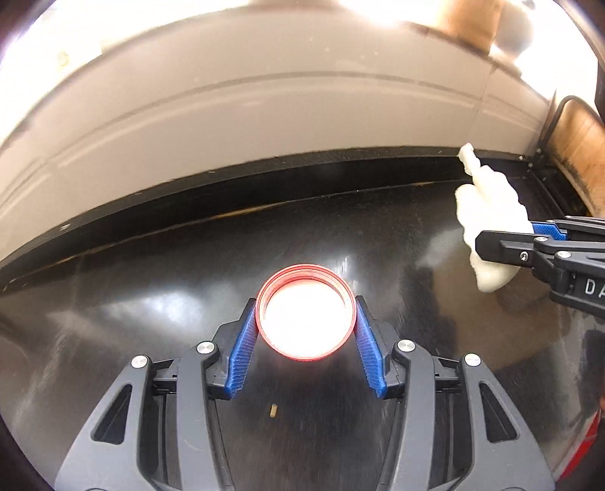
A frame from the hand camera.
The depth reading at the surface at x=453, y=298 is 18 cm.
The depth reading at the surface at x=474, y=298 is 18 cm.
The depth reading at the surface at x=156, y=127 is 13 cm.
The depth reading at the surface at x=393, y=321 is 17 cm.
